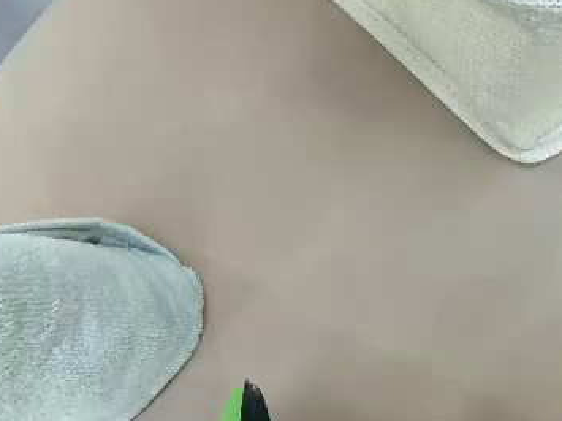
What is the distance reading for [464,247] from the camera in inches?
9.29

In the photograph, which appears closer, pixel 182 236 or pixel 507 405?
pixel 507 405

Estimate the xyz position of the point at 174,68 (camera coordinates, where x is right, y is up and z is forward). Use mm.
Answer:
(-57, 75, 296)

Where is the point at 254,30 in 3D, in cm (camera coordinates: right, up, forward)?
(-1.5, 9.1, 28.2)

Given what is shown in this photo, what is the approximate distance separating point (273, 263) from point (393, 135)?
0.265ft

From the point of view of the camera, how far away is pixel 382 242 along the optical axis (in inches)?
9.79

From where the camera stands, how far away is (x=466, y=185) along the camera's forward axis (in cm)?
23.8

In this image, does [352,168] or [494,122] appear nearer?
[494,122]

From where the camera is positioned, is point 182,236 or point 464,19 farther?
point 182,236

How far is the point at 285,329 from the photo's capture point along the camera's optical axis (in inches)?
10.27

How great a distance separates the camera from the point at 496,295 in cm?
22.9

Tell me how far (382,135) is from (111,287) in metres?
0.13

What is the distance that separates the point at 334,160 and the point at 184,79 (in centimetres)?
9.4

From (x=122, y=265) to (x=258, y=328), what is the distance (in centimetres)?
7.2

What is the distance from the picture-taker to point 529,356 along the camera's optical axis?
221mm

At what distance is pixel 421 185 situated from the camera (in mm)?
245

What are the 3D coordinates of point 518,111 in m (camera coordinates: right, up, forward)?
(0.077, 0.033, 0.174)

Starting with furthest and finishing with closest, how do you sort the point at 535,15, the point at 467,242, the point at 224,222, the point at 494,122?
the point at 224,222, the point at 467,242, the point at 494,122, the point at 535,15

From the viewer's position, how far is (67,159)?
317mm

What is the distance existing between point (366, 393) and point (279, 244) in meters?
0.08

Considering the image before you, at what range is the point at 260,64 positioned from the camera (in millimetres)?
278

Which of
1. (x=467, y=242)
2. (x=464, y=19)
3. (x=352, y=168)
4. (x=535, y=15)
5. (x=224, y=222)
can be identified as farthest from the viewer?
(x=224, y=222)

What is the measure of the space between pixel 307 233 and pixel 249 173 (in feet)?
0.14
